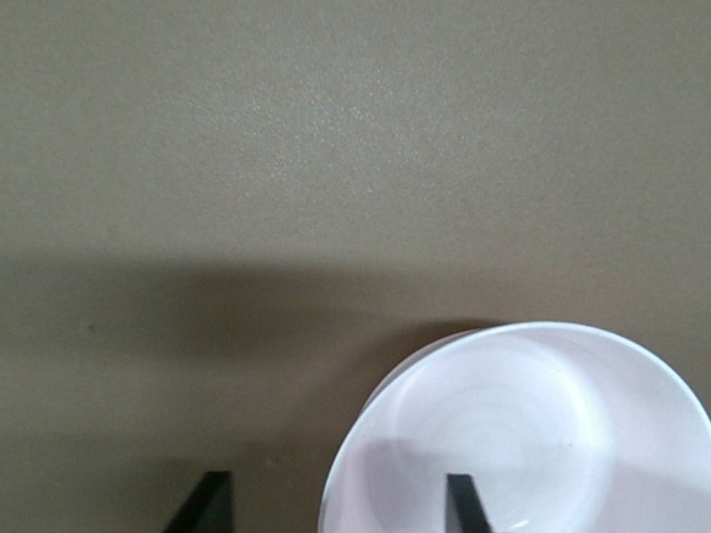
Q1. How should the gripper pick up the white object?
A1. Pinch its rim gently and keep it level.

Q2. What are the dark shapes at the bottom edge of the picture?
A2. They look like the tips of the gripper's two black fingers.

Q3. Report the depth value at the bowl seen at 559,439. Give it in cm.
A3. 19 cm

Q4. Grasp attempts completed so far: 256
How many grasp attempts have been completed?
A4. So far, 256 grasp attempts have been completed.

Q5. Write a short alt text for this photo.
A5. A robot gripper hovers near a round white container on a plain brownish surface.

